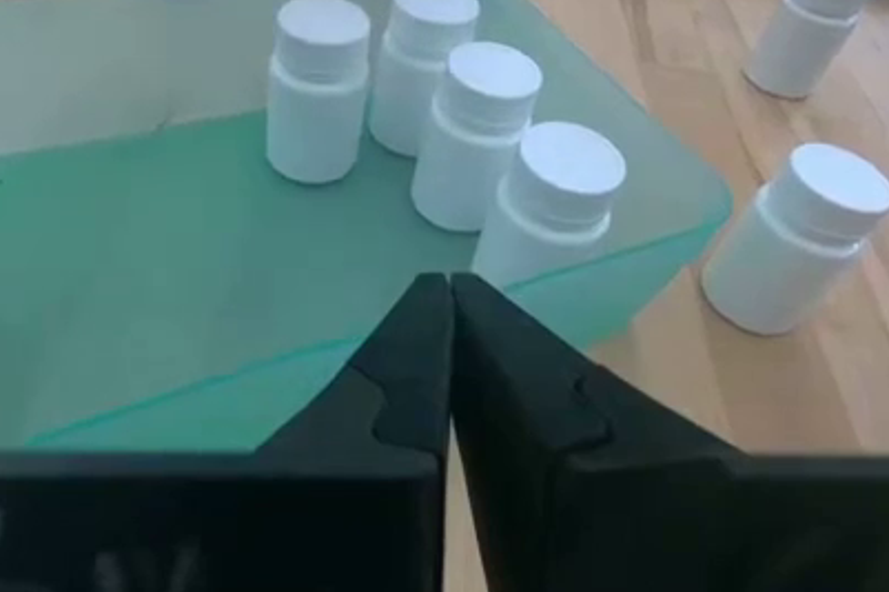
Q1. If I'm facing the camera, should I look to my left or right of the plain white bottle at (794, 240) to find the round white cap at (322, 21)?
1: left
2: right
A1. 2: right

Q2. If this photo were mirrored left-to-right, would the round white cap at (322, 21) appear on the right or left of the plain white bottle at (794, 240)?
1: right
2: left
A2. 1: right

